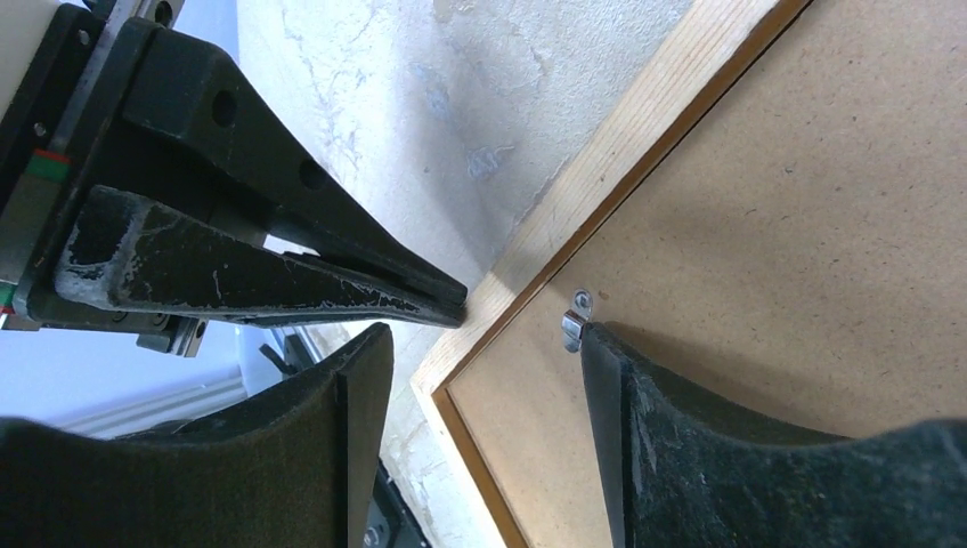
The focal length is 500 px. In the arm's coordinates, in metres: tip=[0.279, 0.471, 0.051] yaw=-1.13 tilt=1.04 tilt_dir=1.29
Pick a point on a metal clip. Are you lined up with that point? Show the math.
Metal clip: pixel (578, 314)
Spot straight below the gripper: (553, 313)
Offset right in the image ≈ 0.012 m
Offset up in the image ≈ 0.003 m
Image right, in the arm's axes = (cos(yaw), sin(yaw)) = (cos(-1.13), sin(-1.13)) = (0.427, -0.904)
Image up, in the arm's axes = (-sin(yaw), cos(yaw)) = (0.904, 0.427)
Move = offset right × image right + offset up × image up = 0.012 × (0.427, -0.904) + 0.003 × (0.904, 0.427) = (0.008, -0.010) m
Goal = tip + move = (0.279, 0.471) + (0.008, -0.010) = (0.287, 0.461) m
Length of the move = √(0.008² + (-0.010)²) = 0.013 m
Lined up (within 0.02 m)? 0.013 < 0.02, so yes
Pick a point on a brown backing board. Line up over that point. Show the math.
Brown backing board: pixel (773, 265)
Spot straight below the gripper: (553, 313)
Offset right in the image ≈ 0.065 m
Offset up in the image ≈ 0.030 m
Image right, in the arm's axes = (cos(yaw), sin(yaw)) = (cos(-1.13), sin(-1.13)) = (0.427, -0.904)
Image up, in the arm's axes = (-sin(yaw), cos(yaw)) = (0.904, 0.427)
Move = offset right × image right + offset up × image up = 0.065 × (0.427, -0.904) + 0.030 × (0.904, 0.427) = (0.055, -0.046) m
Goal = tip + move = (0.279, 0.471) + (0.055, -0.046) = (0.334, 0.425) m
Length of the move = √(0.055² + (-0.046)²) = 0.072 m
Lined up to begin with (within 0.02 m)? 0.072 ≥ 0.02, so no
